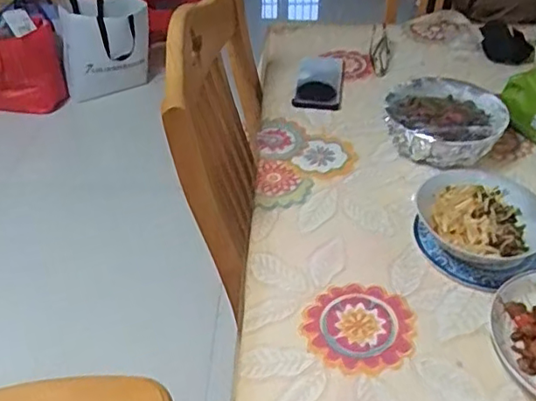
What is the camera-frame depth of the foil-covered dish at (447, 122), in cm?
87.3
